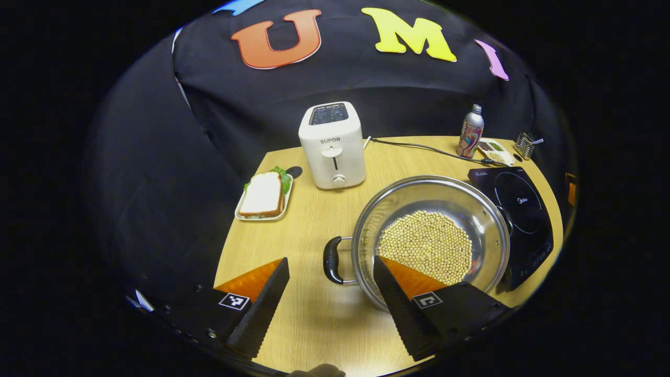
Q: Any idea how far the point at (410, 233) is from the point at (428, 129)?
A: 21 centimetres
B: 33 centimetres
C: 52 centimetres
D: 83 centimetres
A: C
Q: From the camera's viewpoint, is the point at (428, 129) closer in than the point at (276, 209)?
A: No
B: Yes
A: A
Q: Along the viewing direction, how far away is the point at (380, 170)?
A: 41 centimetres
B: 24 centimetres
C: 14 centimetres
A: A
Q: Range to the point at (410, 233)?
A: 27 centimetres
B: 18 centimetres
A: A
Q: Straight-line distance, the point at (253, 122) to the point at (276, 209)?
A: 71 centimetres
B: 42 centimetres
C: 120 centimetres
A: B
